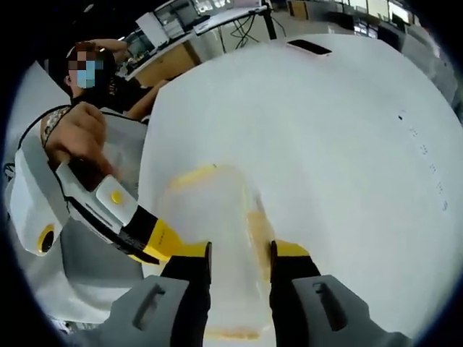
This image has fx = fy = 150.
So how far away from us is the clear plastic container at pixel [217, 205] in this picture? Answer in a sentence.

From where the picture was taken, the clear plastic container at pixel [217, 205] is about 219 mm away.

